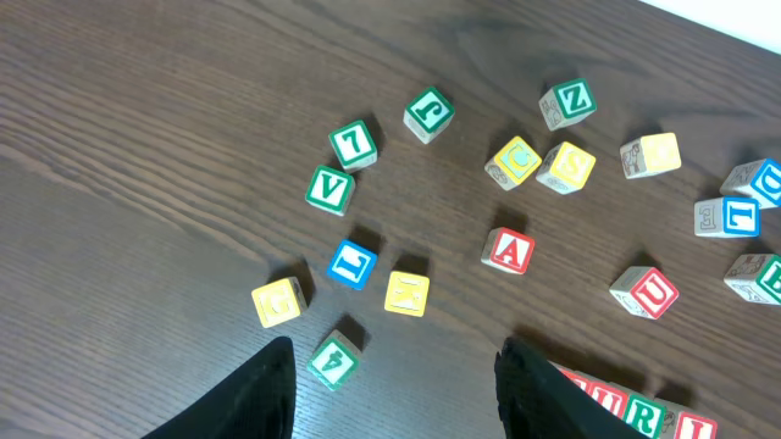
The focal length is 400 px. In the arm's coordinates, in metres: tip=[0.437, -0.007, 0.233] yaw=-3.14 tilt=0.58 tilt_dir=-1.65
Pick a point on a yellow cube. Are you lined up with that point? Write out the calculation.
Yellow cube: pixel (405, 296)
Spot straight below the gripper: (376, 295)
Gap right in the image ≈ 0.022 m
Gap up in the image ≈ 0.001 m
Image right, in the arm's axes = (cos(yaw), sin(yaw)) = (cos(-3.14), sin(-3.14)) = (-1.000, -0.002)
Image up, in the arm's axes = (-sin(yaw), cos(yaw)) = (0.002, -1.000)
Move = gap right × image right + gap up × image up = 0.022 × (-1.000, -0.002) + 0.001 × (0.002, -1.000) = (-0.022, -0.001) m
Goal = tip + move = (0.437, -0.007) + (-0.022, -0.001) = (0.415, -0.008) m
Length of the move = √((-0.022)² + (-0.001)²) = 0.022 m
Lined up (within 0.02 m)? 0.022 ≥ 0.02, so no
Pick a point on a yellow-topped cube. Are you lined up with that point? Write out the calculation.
Yellow-topped cube: pixel (277, 298)
Spot straight below the gripper: (376, 295)
Gap right in the image ≈ -0.075 m
Gap up in the image ≈ -0.001 m
Image right, in the arm's axes = (cos(yaw), sin(yaw)) = (cos(-3.14), sin(-3.14)) = (-1.000, -0.002)
Image up, in the arm's axes = (-sin(yaw), cos(yaw)) = (0.002, -1.000)
Move = gap right × image right + gap up × image up = -0.075 × (-1.000, -0.002) + (-0.001) × (0.002, -1.000) = (0.075, 0.001) m
Goal = tip + move = (0.437, -0.007) + (0.075, 0.001) = (0.512, -0.006) m
Length of the move = √(0.075² + 0.001²) = 0.075 m
Lined up (within 0.02 m)? 0.075 ≥ 0.02, so no
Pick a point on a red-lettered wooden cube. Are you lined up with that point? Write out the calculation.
Red-lettered wooden cube: pixel (643, 292)
Spot straight below the gripper: (376, 295)
Gap right in the image ≈ 0.209 m
Gap up in the image ≈ 0.006 m
Image right, in the arm's axes = (cos(yaw), sin(yaw)) = (cos(-3.14), sin(-3.14)) = (-1.000, -0.002)
Image up, in the arm's axes = (-sin(yaw), cos(yaw)) = (0.002, -1.000)
Move = gap right × image right + gap up × image up = 0.209 × (-1.000, -0.002) + 0.006 × (0.002, -1.000) = (-0.209, -0.006) m
Goal = tip + move = (0.437, -0.007) + (-0.209, -0.006) = (0.228, -0.013) m
Length of the move = √((-0.209)² + (-0.006)²) = 0.209 m
Lined up (within 0.02 m)? 0.209 ≥ 0.02, so no
